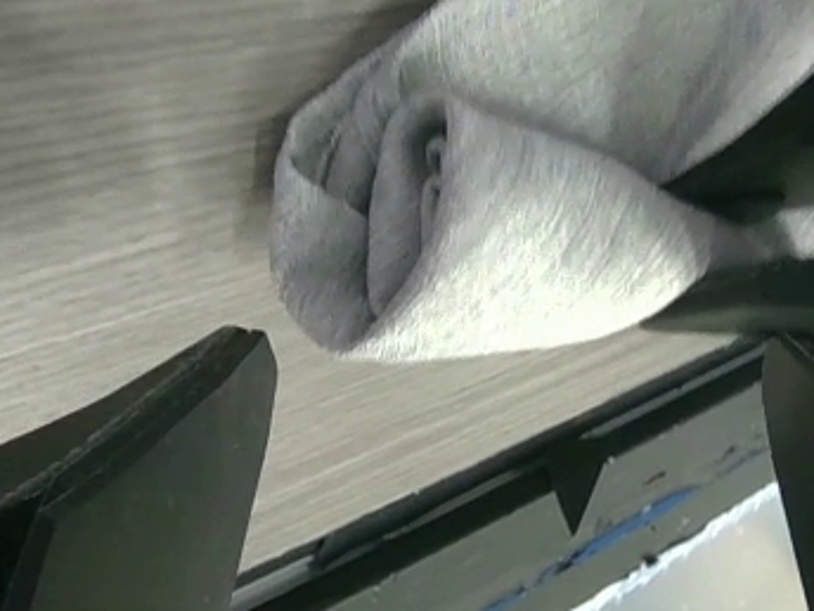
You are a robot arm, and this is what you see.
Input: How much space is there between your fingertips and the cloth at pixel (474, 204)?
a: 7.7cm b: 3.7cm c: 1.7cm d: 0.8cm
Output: b: 3.7cm
